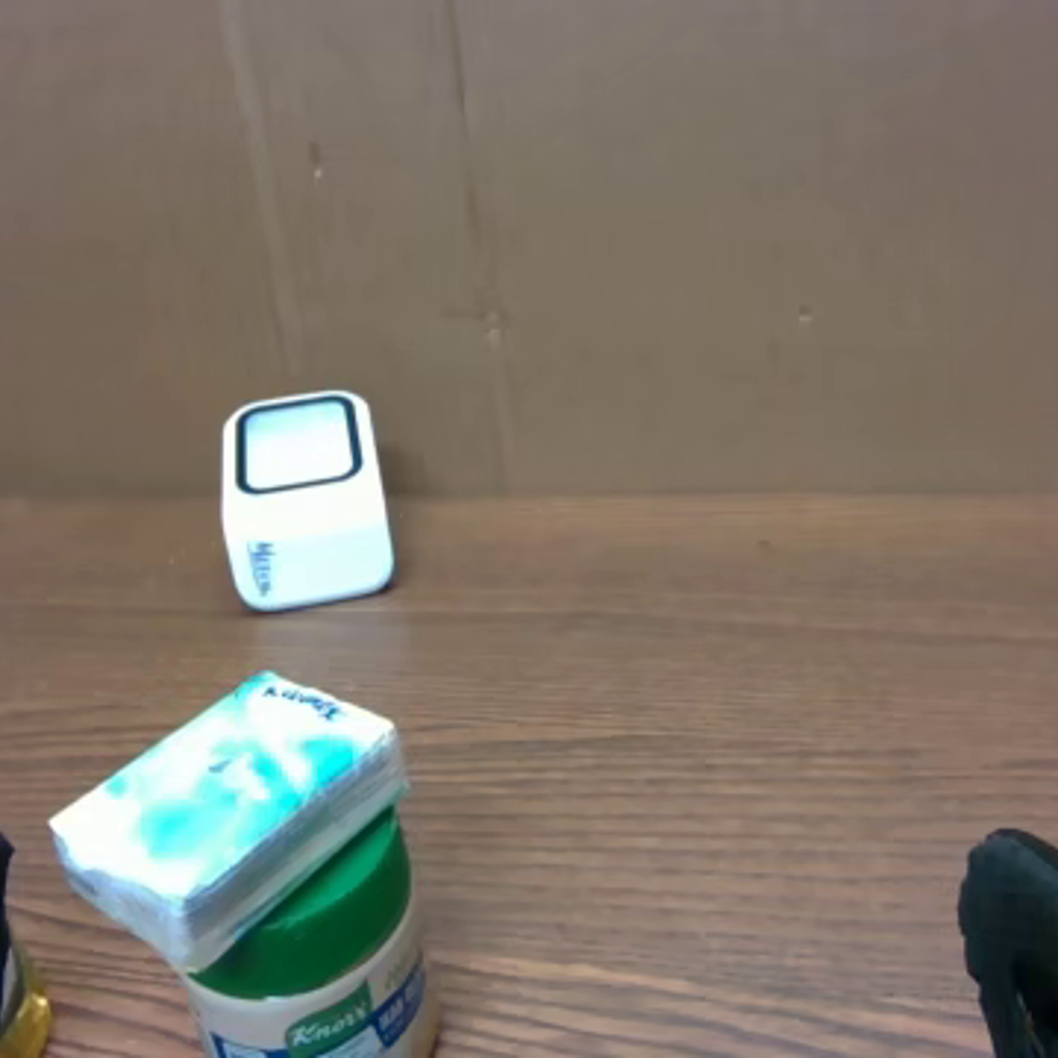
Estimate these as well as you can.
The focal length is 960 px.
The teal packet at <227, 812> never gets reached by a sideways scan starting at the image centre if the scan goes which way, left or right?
right
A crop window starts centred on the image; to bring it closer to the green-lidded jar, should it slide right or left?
left
